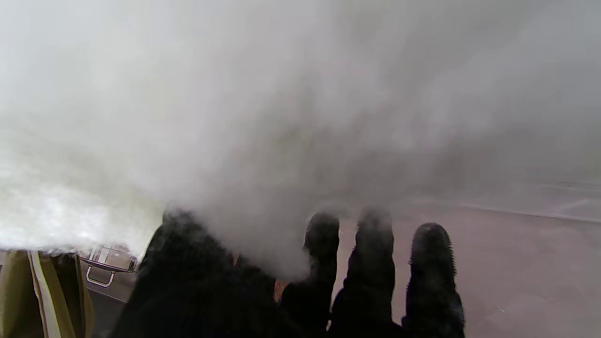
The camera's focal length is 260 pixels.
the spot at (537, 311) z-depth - 37 cm
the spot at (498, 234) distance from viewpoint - 41 cm
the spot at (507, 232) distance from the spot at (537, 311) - 12 cm
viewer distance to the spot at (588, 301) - 36 cm
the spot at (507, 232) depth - 40 cm
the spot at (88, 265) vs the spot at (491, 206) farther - the spot at (88, 265)
